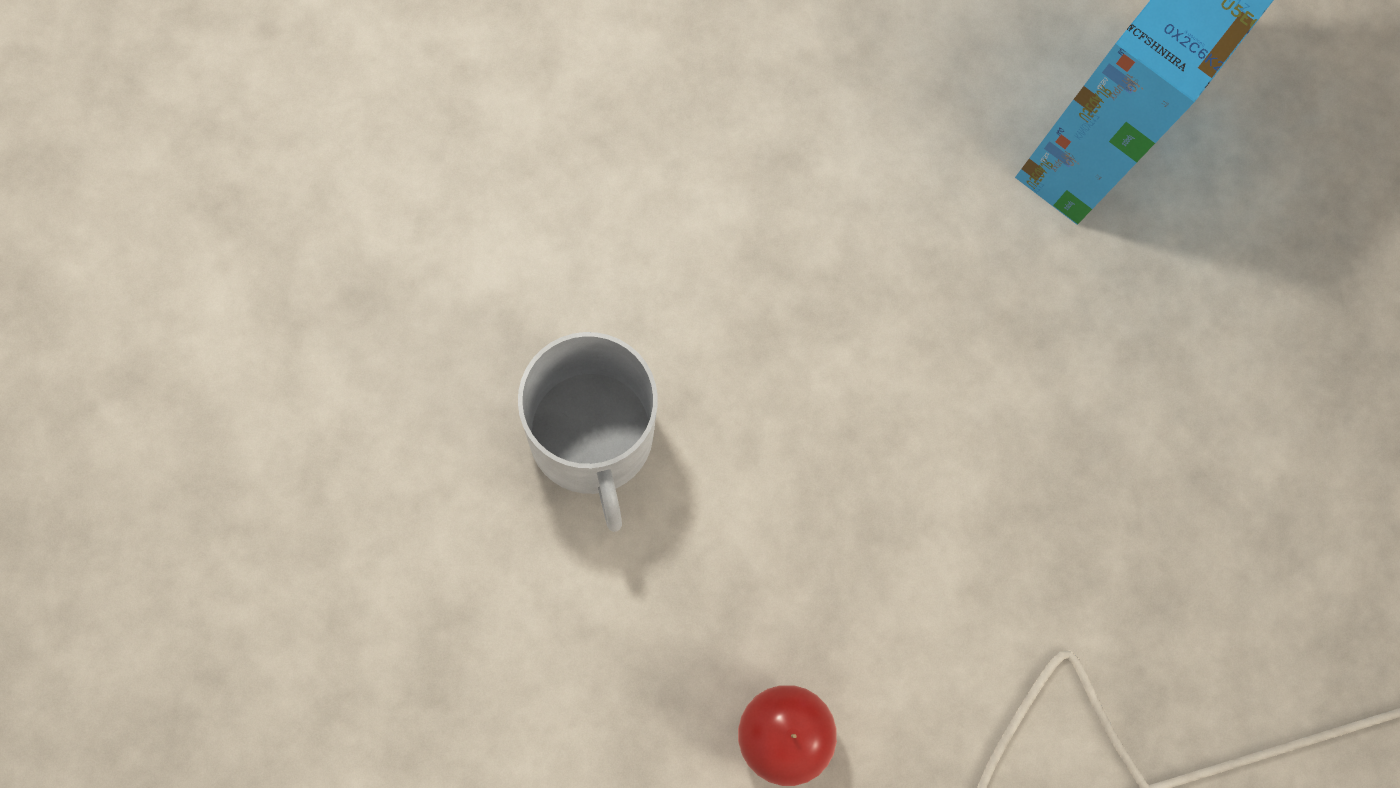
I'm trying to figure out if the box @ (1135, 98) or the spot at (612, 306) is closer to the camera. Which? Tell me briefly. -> The closer one is the box @ (1135, 98).
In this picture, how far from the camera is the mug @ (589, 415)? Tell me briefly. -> Approximately 1.050 m.
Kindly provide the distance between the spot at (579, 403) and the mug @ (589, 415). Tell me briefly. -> Close to 0.012 m.
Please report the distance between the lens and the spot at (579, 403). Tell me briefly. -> Estimated at 1.051 m.
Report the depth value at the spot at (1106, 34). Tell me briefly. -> Roughly 1.144 m.
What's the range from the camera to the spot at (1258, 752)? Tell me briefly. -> The camera is 1.025 m from the spot at (1258, 752).
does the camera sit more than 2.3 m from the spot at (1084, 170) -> No.
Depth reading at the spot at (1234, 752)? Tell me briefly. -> 1.028 m, roughly.
